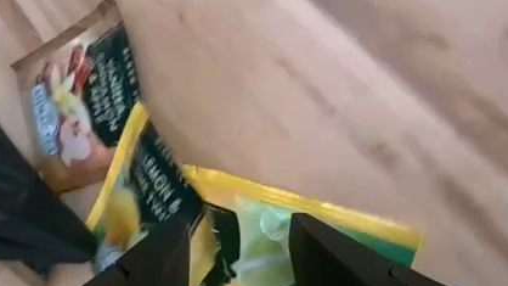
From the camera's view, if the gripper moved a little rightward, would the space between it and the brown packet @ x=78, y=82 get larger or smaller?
Larger

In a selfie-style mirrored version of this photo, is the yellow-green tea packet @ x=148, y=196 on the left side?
No

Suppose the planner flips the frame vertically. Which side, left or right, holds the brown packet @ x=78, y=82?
Left

